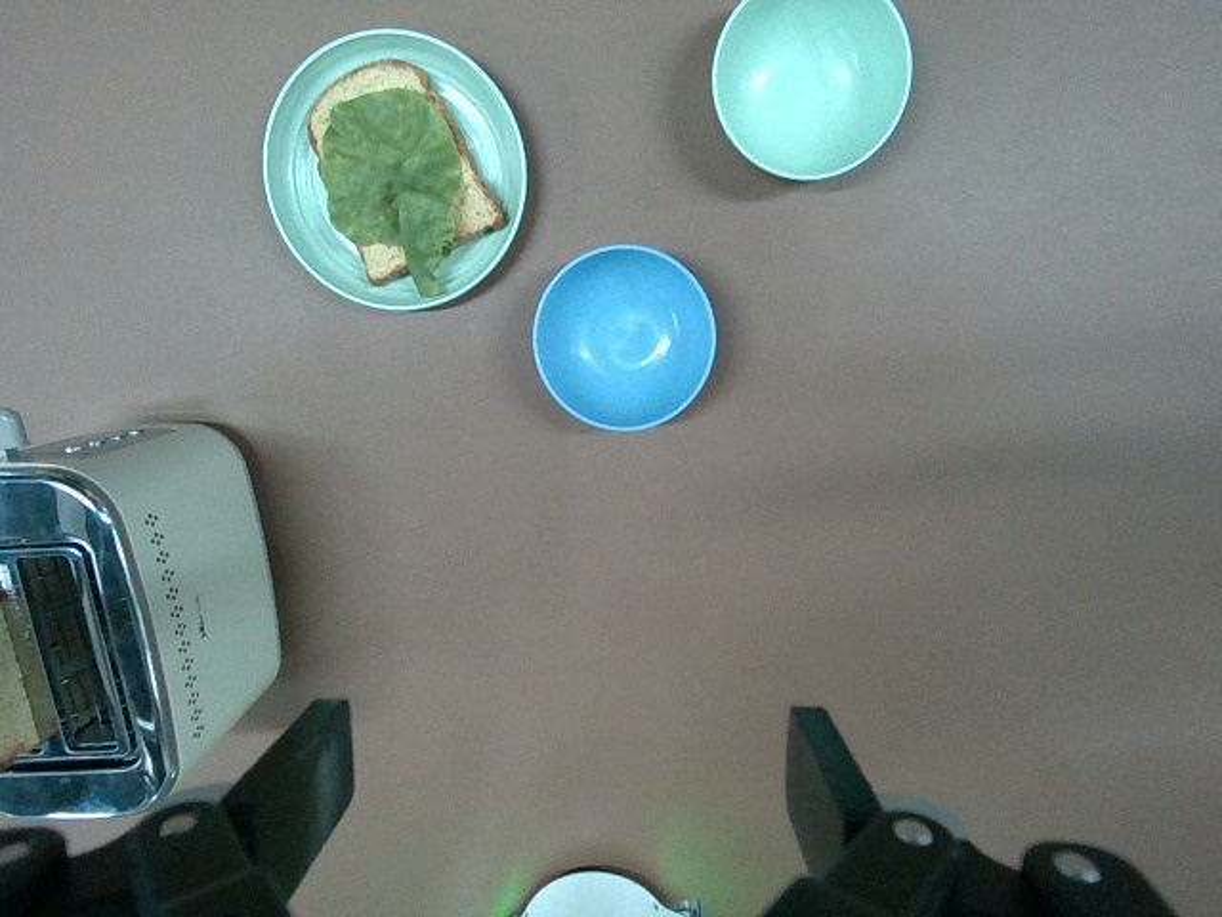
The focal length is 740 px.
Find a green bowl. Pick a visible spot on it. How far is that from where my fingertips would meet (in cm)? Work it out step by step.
Where the fingertips would meet: pixel (570, 746), depth ≈ 16.4 cm
Green bowl: pixel (812, 75), depth ≈ 53.7 cm
Forward = object depth - fingertip depth = 53.7 - 16.4 = 37.3 cm
Right of the fingertips ≈ 15.3 cm
Down from the fingertips ≈ -34.8 cm
Distance = √(forward² + right² + down²) = √(37.3² + 15.3² + (-34.8)²) = 53.3 cm
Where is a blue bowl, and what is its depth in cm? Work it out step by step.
Position in the image: (625, 329)
Edges: (624, 245), (624, 430)
Span in the image = 430 - 245 = 185 px
Physical span ≈ 13.7 cm
Depth = focal length · physical span / span in the image = 740 · 13.7 / 185 = 54.8 cm
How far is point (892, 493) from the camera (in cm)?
61.8
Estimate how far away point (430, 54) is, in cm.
53.7
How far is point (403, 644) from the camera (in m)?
0.663
